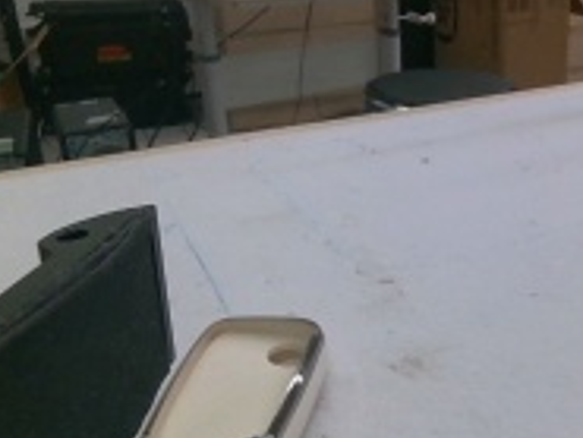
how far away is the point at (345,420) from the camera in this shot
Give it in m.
0.20 m
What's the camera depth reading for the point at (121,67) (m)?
2.61 m
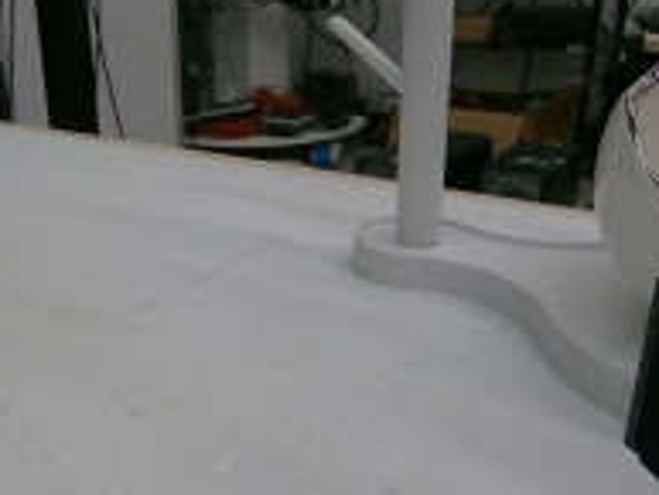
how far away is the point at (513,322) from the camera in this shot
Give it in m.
0.30 m
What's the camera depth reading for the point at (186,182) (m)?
0.49 m
